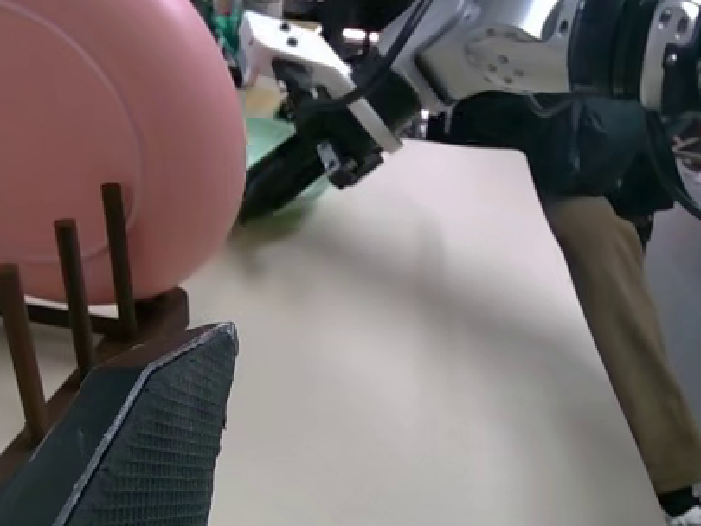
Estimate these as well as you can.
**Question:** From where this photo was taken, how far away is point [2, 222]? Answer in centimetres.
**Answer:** about 35.2 centimetres

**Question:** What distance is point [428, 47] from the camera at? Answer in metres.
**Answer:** about 0.425 metres

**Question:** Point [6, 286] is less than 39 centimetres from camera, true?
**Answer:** yes

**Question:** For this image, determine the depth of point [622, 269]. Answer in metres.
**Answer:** about 0.878 metres

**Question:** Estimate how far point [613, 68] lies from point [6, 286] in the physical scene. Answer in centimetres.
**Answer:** about 31.3 centimetres

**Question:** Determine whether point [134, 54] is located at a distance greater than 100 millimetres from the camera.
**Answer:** yes

